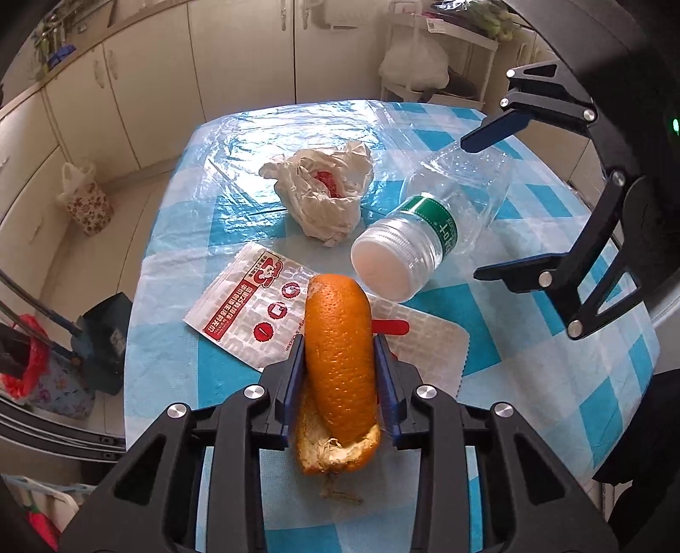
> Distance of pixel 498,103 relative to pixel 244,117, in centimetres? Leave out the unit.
96.3
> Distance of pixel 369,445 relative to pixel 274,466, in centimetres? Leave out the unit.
4.8
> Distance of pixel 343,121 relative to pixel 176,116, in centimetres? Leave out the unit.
91.0
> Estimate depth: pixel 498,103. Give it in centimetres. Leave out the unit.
70.2
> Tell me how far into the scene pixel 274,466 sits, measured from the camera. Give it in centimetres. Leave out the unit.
9.1
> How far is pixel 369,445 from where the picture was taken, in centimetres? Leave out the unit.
7.8
